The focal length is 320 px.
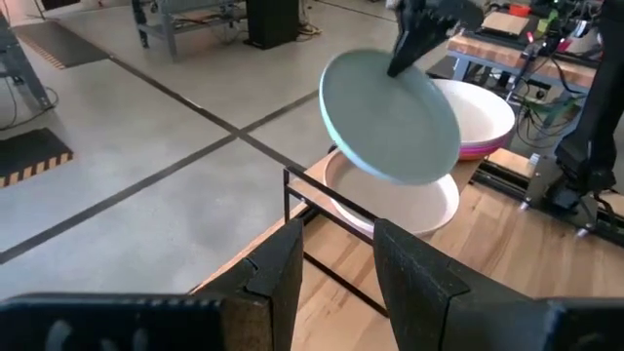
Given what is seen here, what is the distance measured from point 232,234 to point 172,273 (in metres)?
0.331

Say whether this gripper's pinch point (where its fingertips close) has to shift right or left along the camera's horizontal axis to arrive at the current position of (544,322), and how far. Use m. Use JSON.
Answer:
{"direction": "right", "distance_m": 0.019}

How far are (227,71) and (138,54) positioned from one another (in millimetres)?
1050

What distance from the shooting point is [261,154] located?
7.080 ft

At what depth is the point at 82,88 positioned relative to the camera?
2.714 meters

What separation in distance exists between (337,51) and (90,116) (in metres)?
2.691

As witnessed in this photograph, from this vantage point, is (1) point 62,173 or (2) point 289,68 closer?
(1) point 62,173

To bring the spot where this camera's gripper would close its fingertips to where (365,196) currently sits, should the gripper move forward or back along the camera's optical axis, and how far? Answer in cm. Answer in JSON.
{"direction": "forward", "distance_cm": 33.2}

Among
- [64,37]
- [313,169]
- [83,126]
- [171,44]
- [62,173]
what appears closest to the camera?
[313,169]

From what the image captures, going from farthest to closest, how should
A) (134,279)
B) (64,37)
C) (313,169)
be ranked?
(64,37) > (134,279) > (313,169)

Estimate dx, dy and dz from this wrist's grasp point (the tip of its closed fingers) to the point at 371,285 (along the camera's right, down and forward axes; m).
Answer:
(0.082, 0.152, 0.394)

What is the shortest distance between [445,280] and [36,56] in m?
4.330

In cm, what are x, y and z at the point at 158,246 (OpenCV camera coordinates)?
(-76.3, 33.4, 154.0)

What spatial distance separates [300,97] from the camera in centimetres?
283.7

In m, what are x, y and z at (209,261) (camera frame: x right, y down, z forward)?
(-0.495, 0.395, 1.486)

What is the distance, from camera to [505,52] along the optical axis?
148.6 cm

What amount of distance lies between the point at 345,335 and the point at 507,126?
16.09 inches

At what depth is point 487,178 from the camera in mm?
709

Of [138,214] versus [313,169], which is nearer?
[313,169]

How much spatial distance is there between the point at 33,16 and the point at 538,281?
572.6 centimetres

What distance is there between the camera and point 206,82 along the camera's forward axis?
2.947 meters

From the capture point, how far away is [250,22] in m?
3.655

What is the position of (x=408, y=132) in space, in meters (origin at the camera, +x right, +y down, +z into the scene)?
(0.114, -0.056, 0.383)

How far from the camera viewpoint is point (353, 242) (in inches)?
22.27

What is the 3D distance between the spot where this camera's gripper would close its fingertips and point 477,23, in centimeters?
31.0

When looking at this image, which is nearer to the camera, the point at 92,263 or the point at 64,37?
the point at 92,263

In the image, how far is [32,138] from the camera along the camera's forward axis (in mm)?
2118
